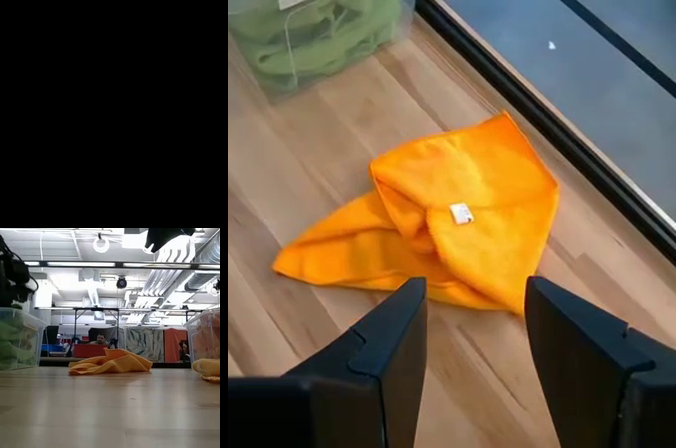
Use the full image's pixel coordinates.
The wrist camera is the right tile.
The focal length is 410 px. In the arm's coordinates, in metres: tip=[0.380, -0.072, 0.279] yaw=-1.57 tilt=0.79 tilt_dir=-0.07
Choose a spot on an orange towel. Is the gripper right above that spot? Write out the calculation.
Orange towel: at (444, 230)
Spot straight below the gripper: (432, 375)
Offset right in the picture ~ 0.006 m
Offset up in the picture ~ 0.123 m
Picture right, in the arm's axes = (cos(yaw), sin(yaw)) = (cos(-1.57), sin(-1.57)) = (0.001, -1.000)
Picture up, in the arm's axes = (-sin(yaw), cos(yaw)) = (1.000, 0.001)
Move = offset right * picture right + offset up * picture up = 0.006 * (0.001, -1.000) + 0.123 * (1.000, 0.001) = (0.123, -0.006) m
New position = tip + move = (0.380, -0.072) + (0.123, -0.006) = (0.503, -0.078) m
Length of the move = sqrt(0.123**2 + (-0.006)**2) = 0.123 m
Lined up (within 0.02 m)? 0.123 >= 0.02, so no
